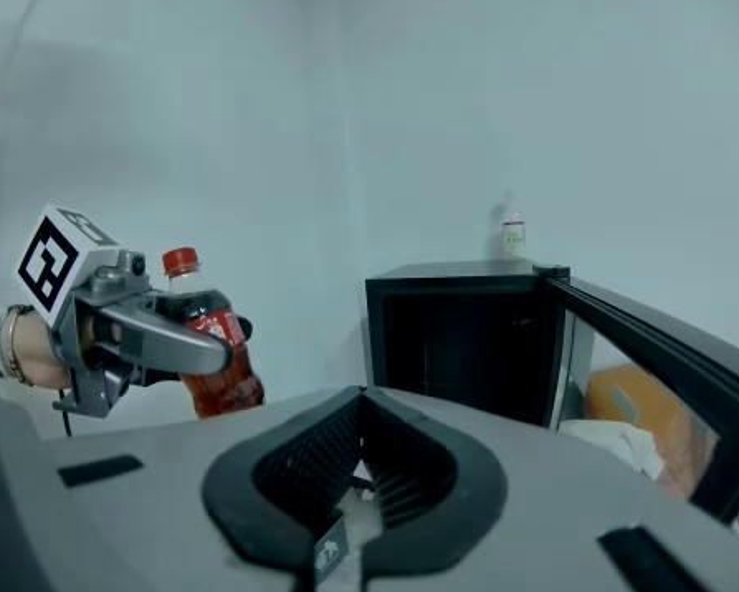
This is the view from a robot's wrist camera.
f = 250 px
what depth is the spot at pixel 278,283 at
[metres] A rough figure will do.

roughly 0.76 meters

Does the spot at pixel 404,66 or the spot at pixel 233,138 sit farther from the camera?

the spot at pixel 404,66

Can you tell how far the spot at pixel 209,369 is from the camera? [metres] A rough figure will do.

roughly 0.15 meters

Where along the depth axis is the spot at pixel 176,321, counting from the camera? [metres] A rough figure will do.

roughly 0.16 meters

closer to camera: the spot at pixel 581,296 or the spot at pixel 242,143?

the spot at pixel 581,296

